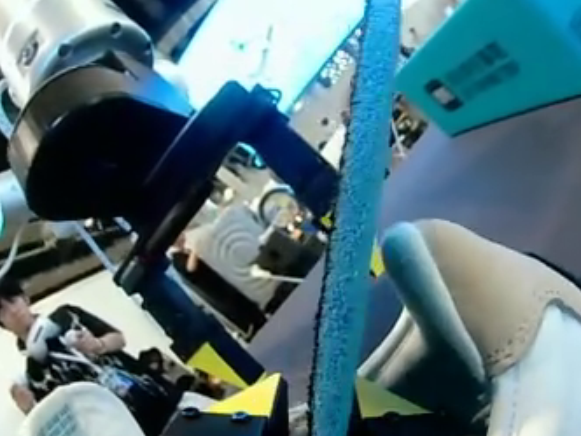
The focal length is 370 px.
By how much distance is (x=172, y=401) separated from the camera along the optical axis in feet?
4.22

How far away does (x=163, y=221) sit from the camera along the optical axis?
0.18 m

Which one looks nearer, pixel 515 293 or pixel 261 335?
pixel 515 293

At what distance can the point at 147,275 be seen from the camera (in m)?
0.19

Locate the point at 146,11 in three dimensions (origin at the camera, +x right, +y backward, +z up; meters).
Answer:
(-2.301, -4.814, 3.246)

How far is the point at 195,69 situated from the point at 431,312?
1.91m

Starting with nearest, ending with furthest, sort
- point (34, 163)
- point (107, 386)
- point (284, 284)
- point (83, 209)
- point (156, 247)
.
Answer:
point (34, 163) < point (83, 209) < point (156, 247) < point (107, 386) < point (284, 284)

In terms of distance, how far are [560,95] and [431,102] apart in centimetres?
25.4

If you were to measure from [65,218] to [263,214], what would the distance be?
3079 mm

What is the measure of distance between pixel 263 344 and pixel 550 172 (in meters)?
0.62

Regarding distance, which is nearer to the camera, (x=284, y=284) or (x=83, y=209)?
(x=83, y=209)

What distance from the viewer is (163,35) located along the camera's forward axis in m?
5.39

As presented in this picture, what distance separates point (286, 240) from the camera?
267.3cm

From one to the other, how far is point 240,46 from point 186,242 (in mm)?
2162

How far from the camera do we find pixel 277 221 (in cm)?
316.6

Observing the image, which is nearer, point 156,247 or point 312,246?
point 156,247

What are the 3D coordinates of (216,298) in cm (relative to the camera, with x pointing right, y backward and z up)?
(-69.3, -330.2, -73.4)

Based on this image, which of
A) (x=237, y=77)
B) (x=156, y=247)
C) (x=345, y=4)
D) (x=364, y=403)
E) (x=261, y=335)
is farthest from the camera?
(x=237, y=77)

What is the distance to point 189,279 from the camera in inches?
127.51

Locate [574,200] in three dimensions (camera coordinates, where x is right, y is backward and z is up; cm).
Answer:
(19.0, -19.4, 1.5)

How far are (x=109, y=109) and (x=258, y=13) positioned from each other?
5.589ft

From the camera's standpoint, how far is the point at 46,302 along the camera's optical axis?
3742 millimetres

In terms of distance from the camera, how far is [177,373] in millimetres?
3331
